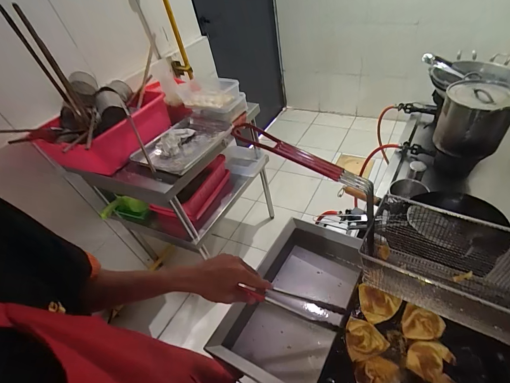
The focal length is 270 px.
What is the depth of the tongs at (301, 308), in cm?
52.1
